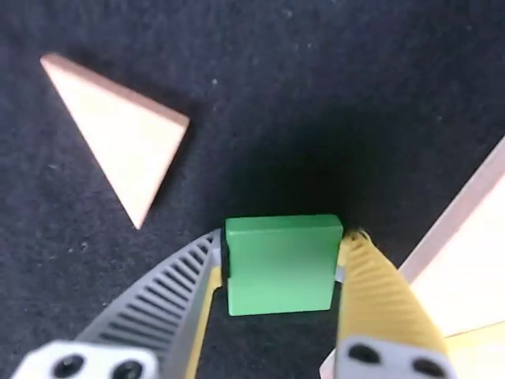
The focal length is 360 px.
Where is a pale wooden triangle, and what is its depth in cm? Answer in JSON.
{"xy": [119, 134], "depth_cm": 8.7}
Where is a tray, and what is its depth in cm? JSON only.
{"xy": [465, 238], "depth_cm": 10.7}
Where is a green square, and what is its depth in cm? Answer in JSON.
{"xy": [280, 264], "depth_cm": 11.3}
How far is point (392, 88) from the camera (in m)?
0.089
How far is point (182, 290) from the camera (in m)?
0.095
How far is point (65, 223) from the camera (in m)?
0.110
